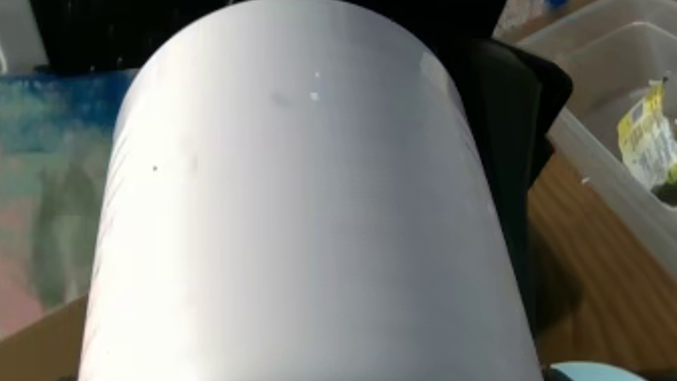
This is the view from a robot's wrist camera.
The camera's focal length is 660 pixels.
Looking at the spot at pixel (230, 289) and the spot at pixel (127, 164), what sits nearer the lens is the spot at pixel (230, 289).
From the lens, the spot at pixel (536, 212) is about 57.2 cm away.
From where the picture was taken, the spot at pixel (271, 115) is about 9.1 cm away.
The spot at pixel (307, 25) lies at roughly 10.4 cm from the camera.
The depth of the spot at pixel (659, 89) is 55.0 cm.
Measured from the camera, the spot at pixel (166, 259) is 7.9 cm away.
